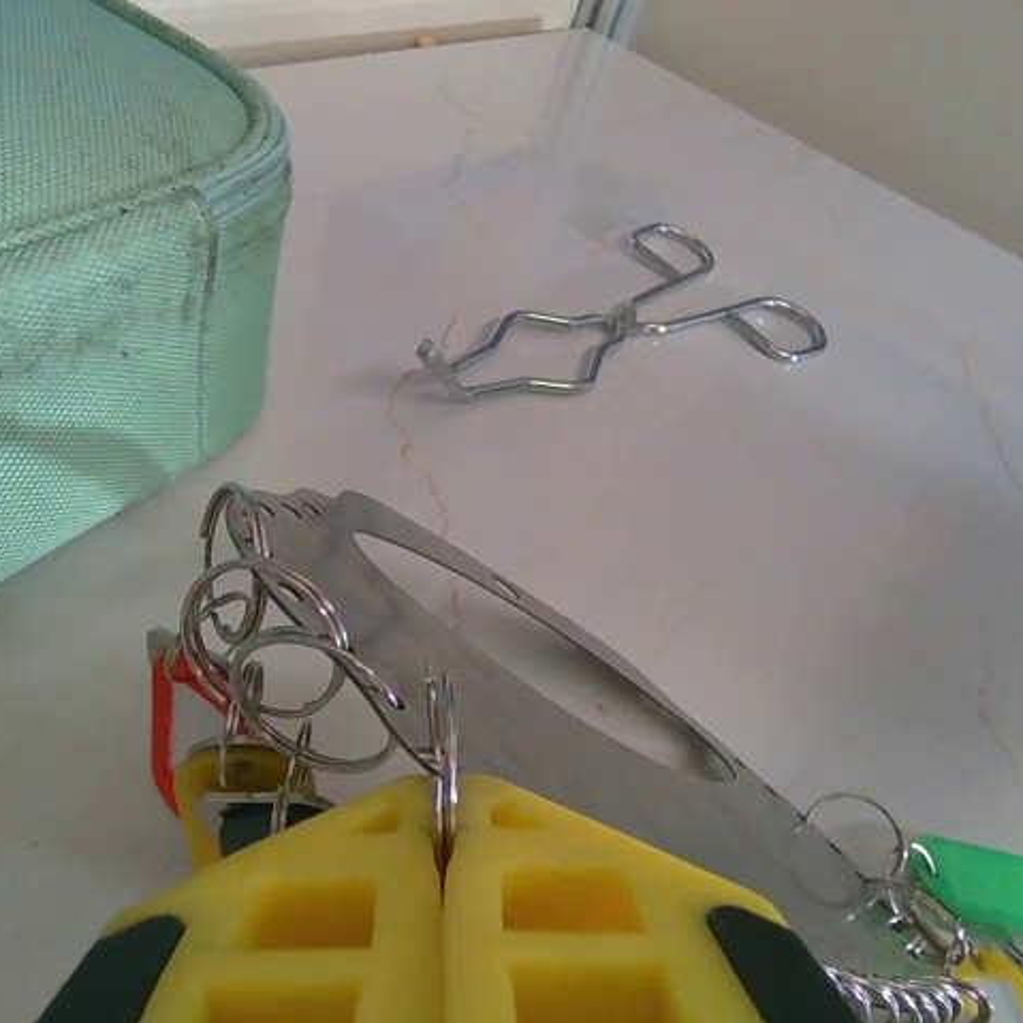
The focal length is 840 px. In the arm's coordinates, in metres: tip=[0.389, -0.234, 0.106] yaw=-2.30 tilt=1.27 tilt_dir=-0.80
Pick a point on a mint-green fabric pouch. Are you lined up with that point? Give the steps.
Mint-green fabric pouch: at (20, 201)
Going straight down, the gripper lands: below the picture
Gap right in the picture ≈ -0.085 m
Gap up in the picture ≈ 0.115 m
Picture right, in the arm's axes = (cos(yaw), sin(yaw)) = (cos(-2.30), sin(-2.30)) = (-0.666, -0.746)
Picture up, in the arm's axes = (-sin(yaw), cos(yaw)) = (0.746, -0.666)
Move = gap right × picture right + gap up × picture up = -0.085 × (-0.666, -0.746) + 0.115 × (0.746, -0.666) = (0.142, -0.013) m
Goal = tip + move = (0.389, -0.234) + (0.142, -0.013) = (0.531, -0.247) m
Length of the move = √(0.142² + (-0.013)²) = 0.143 m
Lined up (within 0.02 m)? 0.143 ≥ 0.02, so no
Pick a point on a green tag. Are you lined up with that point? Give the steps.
Green tag: at (989, 887)
Going straight down, the gripper lands: below the picture
Gap right in the picture ≈ 0.155 m
Gap up in the picture ≈ 0.039 m
Picture right, in the arm's axes = (cos(yaw), sin(yaw)) = (cos(-2.30), sin(-2.30)) = (-0.666, -0.746)
Picture up, in the arm's axes = (-sin(yaw), cos(yaw)) = (0.746, -0.666)
Move = gap right × picture right + gap up × picture up = 0.155 × (-0.666, -0.746) + 0.039 × (0.746, -0.666) = (-0.074, -0.142) m
Goal = tip + move = (0.389, -0.234) + (-0.074, -0.142) = (0.315, -0.376) m
Length of the move = √((-0.074)² + (-0.142)²) = 0.160 m
Lined up (within 0.02 m)? 0.160 ≥ 0.02, so no
